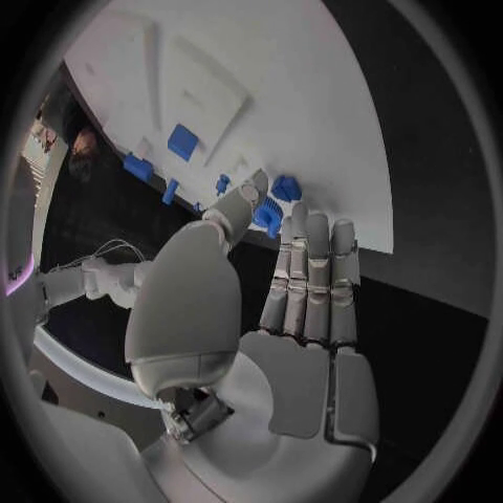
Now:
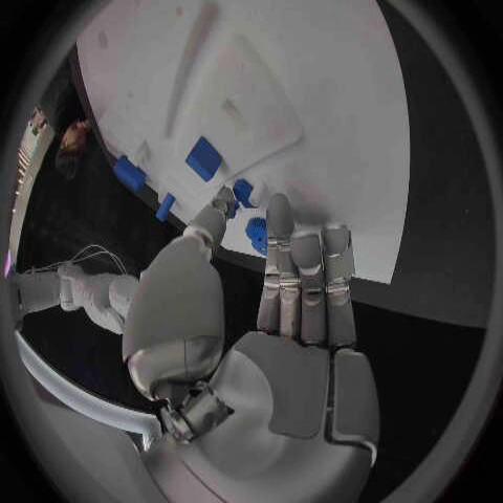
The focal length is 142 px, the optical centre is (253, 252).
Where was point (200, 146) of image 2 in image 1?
[176, 131]
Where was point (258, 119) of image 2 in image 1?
[209, 99]
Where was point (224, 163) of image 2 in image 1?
[200, 143]
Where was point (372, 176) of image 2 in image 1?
[331, 119]
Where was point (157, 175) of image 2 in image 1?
[161, 164]
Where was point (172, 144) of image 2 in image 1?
[163, 134]
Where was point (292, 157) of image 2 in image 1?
[252, 122]
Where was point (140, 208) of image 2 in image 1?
[155, 197]
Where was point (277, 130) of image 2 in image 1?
[225, 102]
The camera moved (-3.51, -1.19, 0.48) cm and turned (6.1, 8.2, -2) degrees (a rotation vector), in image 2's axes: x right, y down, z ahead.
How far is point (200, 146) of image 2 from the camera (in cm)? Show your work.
Match in image 1: (176, 131)
Lens distortion: too large to triangulate
Estimated depth ≈ 8.3 cm
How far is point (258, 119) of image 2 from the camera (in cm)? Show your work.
Match in image 1: (209, 99)
Lens distortion: too large to triangulate
Estimated depth ≈ 6.1 cm
